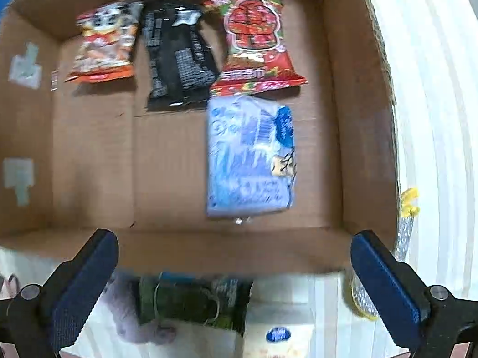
Trimming the image from the bottom edge upward, which of the blue-white pack or the red floral packet near (257, 65) stays visible longer? The red floral packet.
If you cropped rows off the bottom of the photo one at a time, which of the blue-white pack or the green packet near (218, 301) would disappear first? The green packet.
